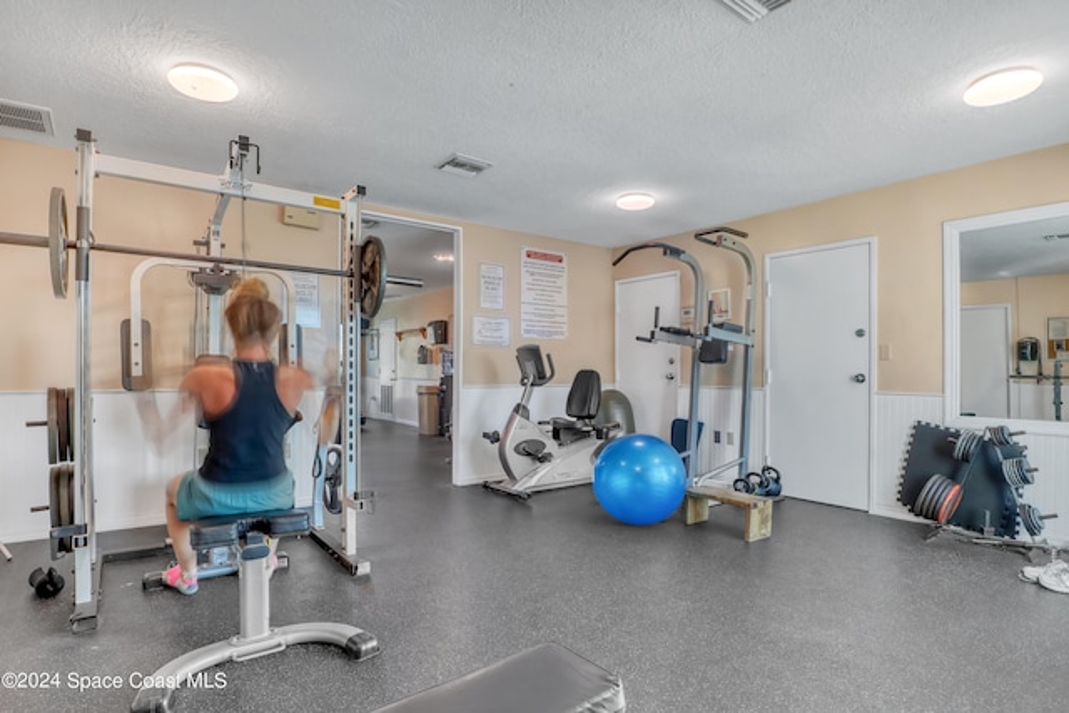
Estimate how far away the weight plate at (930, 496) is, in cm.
352.0
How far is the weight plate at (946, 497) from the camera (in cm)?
346.9
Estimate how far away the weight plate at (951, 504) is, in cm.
343.6
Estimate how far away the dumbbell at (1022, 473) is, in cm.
334.4
